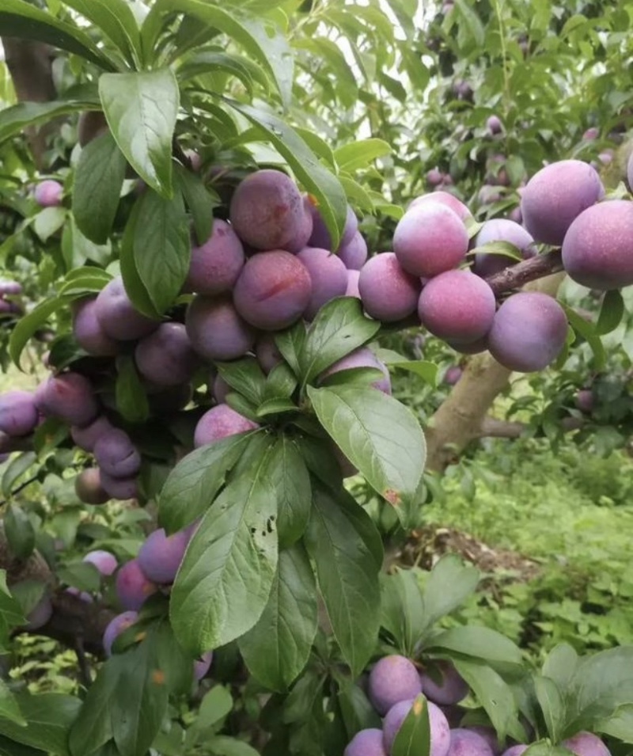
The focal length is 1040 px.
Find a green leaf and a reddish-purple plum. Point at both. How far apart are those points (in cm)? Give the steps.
Green leaf: pixel (228, 564), depth ~ 49.6 cm
Reddish-purple plum: pixel (559, 199), depth ~ 50.4 cm
Gap across the image ~ 23.8 cm
Depth gap = 50.4 - 49.6 = 0.8 cm
Distance = sqrt(gap across the image**2 + depth gap**2) = sqrt(23.8**2 + 0.8**2) = 23.8 cm
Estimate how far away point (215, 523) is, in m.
0.509
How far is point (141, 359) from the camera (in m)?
0.602
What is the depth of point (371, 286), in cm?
53.6
